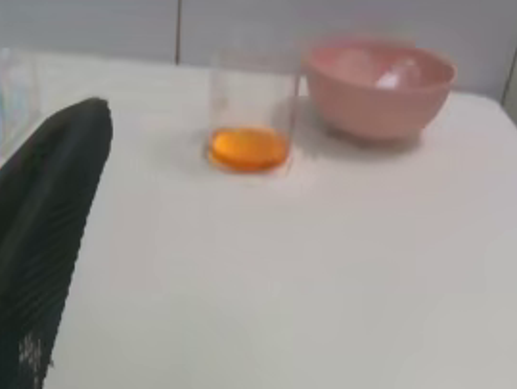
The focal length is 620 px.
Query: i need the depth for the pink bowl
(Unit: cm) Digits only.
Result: 53.4
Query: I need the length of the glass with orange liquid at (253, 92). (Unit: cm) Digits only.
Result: 10.1
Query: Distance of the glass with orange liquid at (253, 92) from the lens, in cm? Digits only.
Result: 51.0
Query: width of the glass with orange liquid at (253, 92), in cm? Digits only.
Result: 7.0
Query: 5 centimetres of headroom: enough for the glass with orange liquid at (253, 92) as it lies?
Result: no
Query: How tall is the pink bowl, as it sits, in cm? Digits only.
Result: 7.4
